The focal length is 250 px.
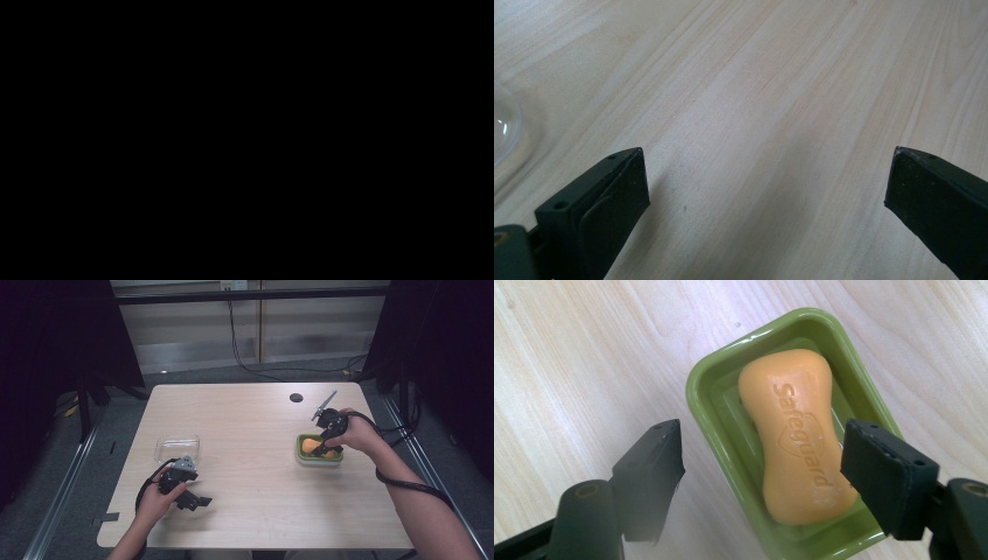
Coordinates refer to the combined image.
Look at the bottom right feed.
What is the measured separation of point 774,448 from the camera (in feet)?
0.429

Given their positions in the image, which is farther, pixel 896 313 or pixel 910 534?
pixel 896 313

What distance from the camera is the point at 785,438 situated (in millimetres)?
128

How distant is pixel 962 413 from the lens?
0.544 ft

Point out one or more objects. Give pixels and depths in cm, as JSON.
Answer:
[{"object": "soap", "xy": [793, 434], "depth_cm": 12.8}]

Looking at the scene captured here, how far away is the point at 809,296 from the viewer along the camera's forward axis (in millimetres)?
171

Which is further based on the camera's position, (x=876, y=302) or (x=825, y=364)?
(x=876, y=302)

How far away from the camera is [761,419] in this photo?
133 millimetres

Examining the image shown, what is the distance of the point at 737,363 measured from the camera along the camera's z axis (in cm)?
14.5

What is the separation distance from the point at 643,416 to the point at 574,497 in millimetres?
115

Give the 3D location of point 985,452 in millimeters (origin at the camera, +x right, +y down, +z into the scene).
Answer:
(160, 21, 165)

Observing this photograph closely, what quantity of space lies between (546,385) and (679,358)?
0.095 m

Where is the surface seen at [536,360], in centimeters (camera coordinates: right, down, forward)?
(-14.3, -4.1, 17.6)

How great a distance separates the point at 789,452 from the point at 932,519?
0.225ft

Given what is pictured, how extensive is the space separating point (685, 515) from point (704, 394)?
0.084 meters

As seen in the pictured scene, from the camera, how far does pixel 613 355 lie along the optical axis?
174 millimetres

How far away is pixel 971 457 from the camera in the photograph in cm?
16.4

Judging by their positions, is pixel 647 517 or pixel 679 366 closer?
pixel 647 517
